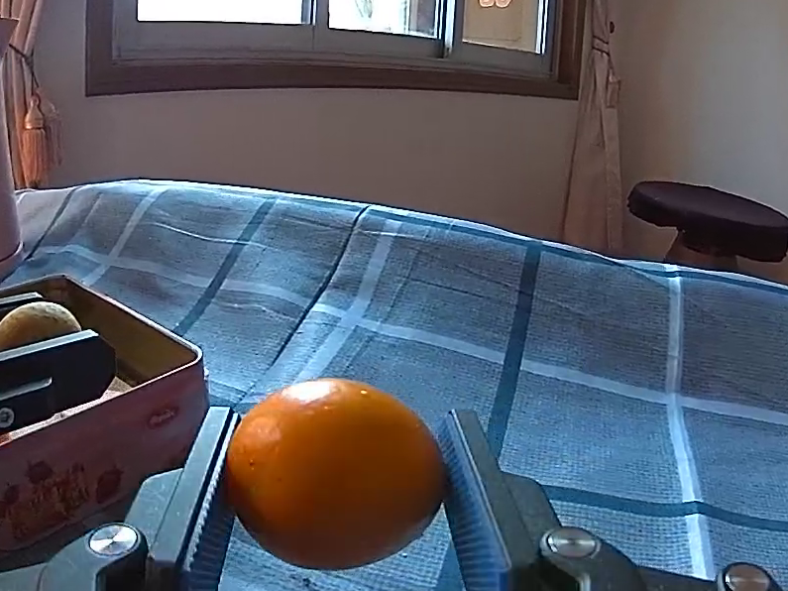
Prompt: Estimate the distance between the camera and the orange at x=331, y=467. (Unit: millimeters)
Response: 92 mm

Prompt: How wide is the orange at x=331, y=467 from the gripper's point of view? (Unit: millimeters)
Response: 36 mm

